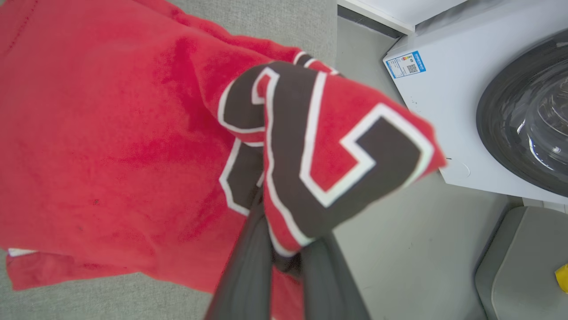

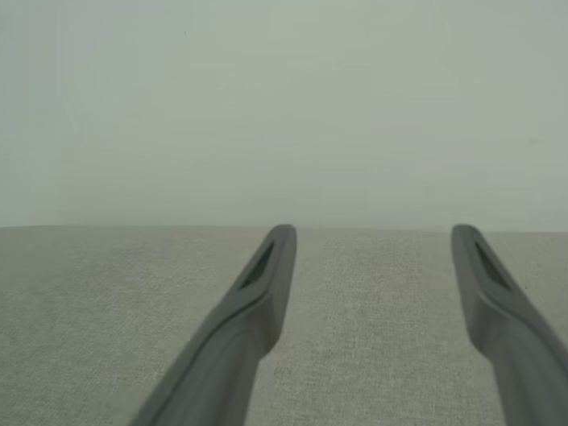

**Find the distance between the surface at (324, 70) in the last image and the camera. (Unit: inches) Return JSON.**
{"estimate_in": 24.1}

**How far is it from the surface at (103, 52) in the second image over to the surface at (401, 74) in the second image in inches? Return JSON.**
{"estimate_in": 19.9}

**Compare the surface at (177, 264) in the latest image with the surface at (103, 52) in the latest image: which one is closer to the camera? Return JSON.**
{"estimate": "surface at (177, 264) in the latest image"}

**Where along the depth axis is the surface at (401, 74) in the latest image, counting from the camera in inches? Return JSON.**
{"estimate_in": 22.6}

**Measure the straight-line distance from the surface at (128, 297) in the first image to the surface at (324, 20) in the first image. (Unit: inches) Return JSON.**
{"estimate_in": 11.5}

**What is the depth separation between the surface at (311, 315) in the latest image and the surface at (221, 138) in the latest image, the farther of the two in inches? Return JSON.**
{"estimate_in": 15.4}

